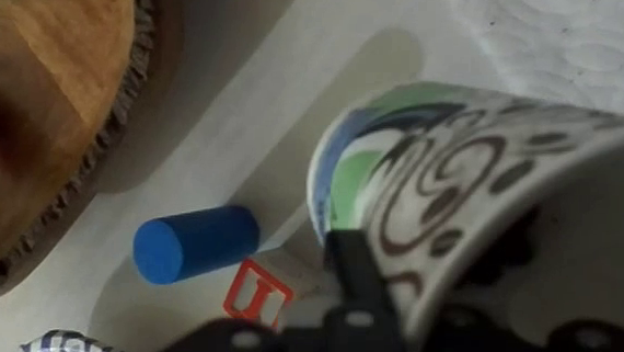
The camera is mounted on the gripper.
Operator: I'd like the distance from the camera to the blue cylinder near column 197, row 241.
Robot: roughly 348mm
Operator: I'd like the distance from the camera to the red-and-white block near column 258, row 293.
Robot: roughly 355mm
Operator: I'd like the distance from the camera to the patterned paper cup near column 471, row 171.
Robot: roughly 143mm
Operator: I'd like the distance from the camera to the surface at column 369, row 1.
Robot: roughly 354mm
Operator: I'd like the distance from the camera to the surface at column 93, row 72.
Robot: roughly 416mm
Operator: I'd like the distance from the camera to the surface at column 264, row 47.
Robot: roughly 382mm
